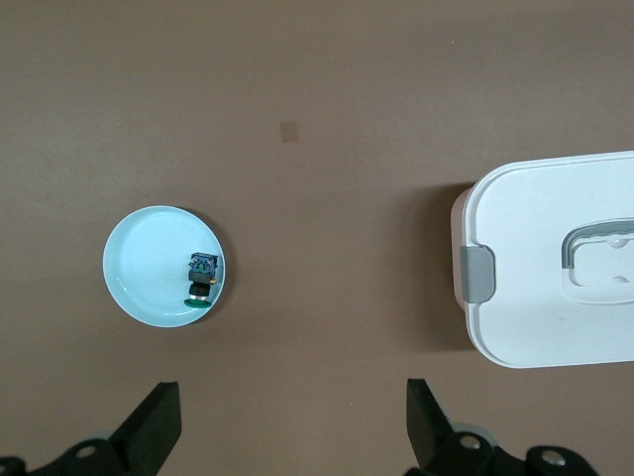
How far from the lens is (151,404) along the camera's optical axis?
0.129 meters

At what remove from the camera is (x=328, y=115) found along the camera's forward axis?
1.835 ft

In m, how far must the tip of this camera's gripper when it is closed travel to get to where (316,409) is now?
0.496

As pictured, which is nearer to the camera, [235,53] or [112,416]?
[235,53]

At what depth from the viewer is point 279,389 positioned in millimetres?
612

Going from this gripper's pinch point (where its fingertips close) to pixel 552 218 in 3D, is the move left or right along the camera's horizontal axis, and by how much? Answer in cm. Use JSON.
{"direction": "right", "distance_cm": 26.6}

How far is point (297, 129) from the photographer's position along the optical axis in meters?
0.563

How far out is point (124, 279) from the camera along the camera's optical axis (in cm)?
59.5

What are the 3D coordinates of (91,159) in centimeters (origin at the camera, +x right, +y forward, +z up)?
(-34.5, 57.5, 12.6)

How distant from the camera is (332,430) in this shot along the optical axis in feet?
2.031

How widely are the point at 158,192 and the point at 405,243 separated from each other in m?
0.380

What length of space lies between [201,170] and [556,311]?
503mm

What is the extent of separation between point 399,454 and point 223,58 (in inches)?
26.48

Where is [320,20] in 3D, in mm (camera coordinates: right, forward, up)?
(1, 544, 316)

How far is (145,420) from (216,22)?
57.4 centimetres

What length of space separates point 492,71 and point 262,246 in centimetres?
42.1

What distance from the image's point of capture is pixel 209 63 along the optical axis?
55.5 centimetres

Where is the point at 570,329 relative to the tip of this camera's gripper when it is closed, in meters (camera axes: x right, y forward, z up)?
(0.295, 0.269, -0.037)

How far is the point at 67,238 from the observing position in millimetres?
591

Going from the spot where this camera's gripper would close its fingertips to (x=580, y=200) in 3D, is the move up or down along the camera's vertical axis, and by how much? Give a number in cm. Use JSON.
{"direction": "up", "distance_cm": 10.8}

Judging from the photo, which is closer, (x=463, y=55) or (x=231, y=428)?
(x=463, y=55)

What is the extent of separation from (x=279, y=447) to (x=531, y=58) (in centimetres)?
70.8

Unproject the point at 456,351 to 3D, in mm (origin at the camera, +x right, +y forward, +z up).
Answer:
(213, 598, -171)

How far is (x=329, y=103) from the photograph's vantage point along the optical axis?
21.94 inches
